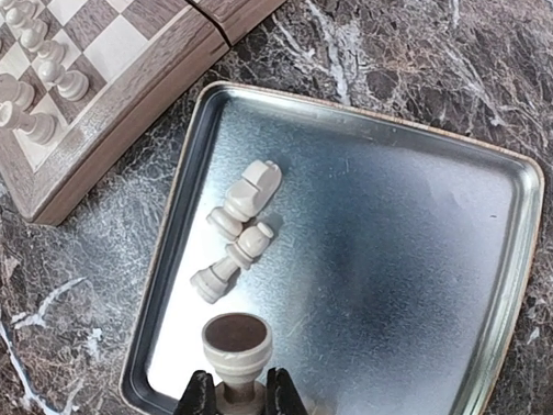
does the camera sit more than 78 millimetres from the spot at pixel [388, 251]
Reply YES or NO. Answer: YES
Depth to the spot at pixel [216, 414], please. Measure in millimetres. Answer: approx. 71 millimetres
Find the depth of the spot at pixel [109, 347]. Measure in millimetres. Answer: approx. 180 millimetres
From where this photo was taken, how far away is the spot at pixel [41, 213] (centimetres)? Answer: approx. 17.1 centimetres
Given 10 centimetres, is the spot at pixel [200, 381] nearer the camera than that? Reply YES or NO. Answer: YES
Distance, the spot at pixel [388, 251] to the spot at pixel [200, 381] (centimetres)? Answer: approx. 11.1 centimetres
